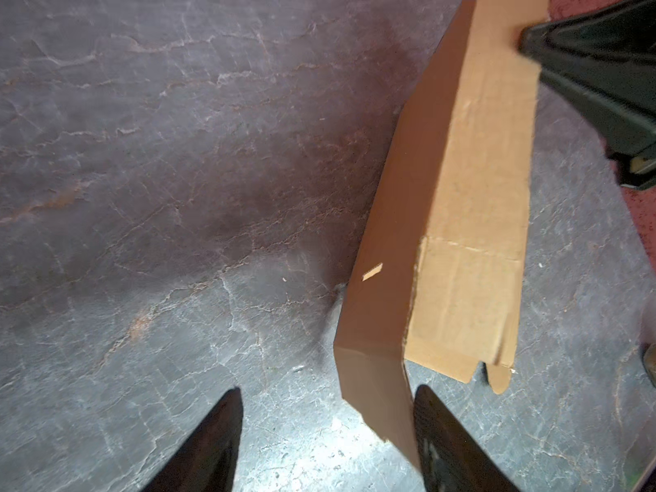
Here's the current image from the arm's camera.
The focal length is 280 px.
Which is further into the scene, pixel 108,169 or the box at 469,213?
pixel 108,169
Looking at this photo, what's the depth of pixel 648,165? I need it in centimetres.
roughly 15.8 centimetres
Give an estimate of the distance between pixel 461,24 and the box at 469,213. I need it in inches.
roughly 5.3 inches
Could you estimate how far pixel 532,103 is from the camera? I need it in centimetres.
roughly 13.7 centimetres
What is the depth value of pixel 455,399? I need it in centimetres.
roughly 28.0 centimetres
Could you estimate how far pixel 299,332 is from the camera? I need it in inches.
roughly 9.3 inches
